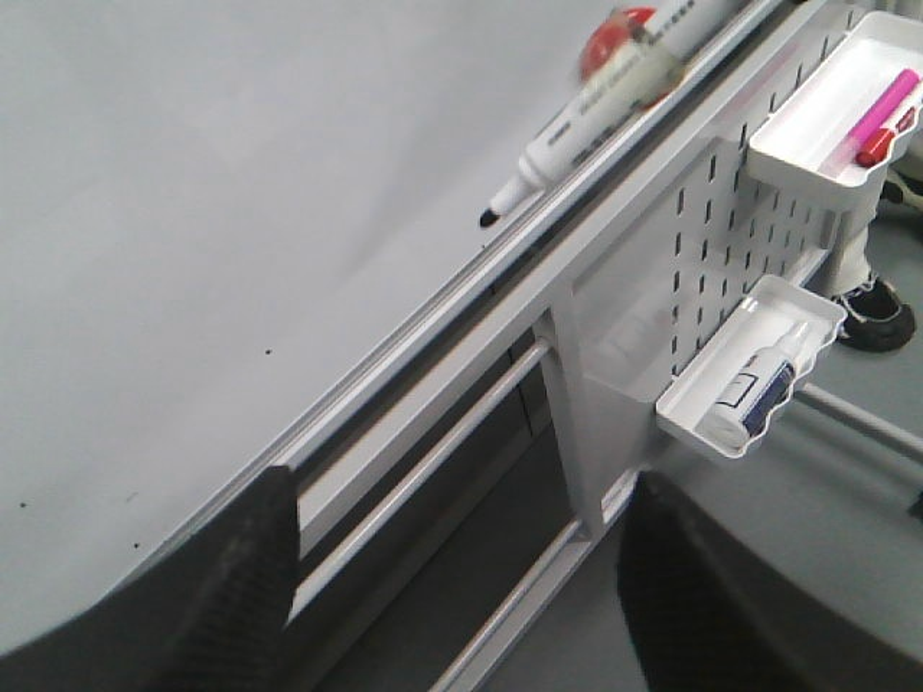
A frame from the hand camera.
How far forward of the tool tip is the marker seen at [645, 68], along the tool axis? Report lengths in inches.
~3.3 in.
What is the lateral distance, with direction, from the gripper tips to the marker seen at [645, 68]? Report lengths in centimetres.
4.5 cm right.
